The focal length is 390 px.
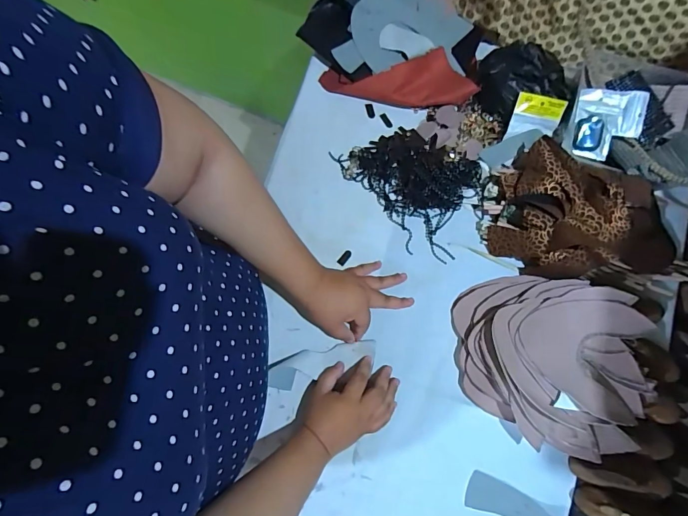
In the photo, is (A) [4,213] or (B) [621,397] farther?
(B) [621,397]

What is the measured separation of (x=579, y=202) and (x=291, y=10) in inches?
33.40

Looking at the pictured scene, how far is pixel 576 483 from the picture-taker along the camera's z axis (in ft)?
1.84

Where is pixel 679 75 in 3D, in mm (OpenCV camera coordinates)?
(549, -298, 630)

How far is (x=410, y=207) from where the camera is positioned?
64.3 centimetres

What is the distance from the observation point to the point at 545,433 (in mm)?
537

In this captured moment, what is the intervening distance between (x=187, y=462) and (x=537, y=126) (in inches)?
25.46

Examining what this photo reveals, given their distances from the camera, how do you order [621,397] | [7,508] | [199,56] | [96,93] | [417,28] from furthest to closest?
1. [199,56]
2. [417,28]
3. [621,397]
4. [96,93]
5. [7,508]

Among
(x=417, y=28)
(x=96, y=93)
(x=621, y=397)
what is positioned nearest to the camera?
(x=96, y=93)

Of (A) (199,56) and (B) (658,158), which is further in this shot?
(A) (199,56)

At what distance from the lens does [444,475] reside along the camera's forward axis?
569 millimetres

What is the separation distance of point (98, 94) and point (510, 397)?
572mm

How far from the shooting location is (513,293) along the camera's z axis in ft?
1.96

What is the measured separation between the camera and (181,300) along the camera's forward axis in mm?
284

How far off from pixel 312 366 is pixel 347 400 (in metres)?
0.09

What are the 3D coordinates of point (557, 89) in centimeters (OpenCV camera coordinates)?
(34.2, -27.0, 61.8)

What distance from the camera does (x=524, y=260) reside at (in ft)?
2.00

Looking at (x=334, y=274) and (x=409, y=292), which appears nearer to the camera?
(x=334, y=274)

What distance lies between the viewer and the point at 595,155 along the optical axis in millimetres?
629

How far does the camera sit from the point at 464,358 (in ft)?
1.94

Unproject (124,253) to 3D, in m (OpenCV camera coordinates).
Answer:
(-0.141, -0.003, 0.247)

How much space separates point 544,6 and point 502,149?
295mm

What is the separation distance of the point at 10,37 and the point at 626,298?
69.7 centimetres
